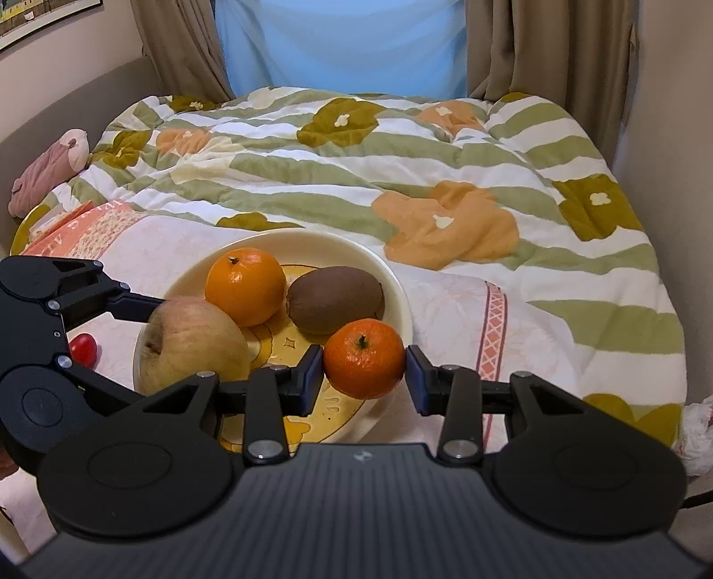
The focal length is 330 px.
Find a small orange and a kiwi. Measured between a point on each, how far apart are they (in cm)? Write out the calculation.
Small orange: at (246, 282), depth ≈ 21.6 cm
Kiwi: at (325, 298), depth ≈ 21.6 cm
Gap across the image ≈ 5.5 cm
Depth gap = 21.6 − 21.6 = 0.0 cm
Distance = √(gap across the image² + depth gap²) = √(5.5² + 0.0²) = 5.5 cm
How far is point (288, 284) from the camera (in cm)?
26.7
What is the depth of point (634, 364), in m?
0.329
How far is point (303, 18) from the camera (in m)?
1.111
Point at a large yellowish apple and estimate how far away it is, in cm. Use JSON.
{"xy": [189, 336], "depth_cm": 15.3}
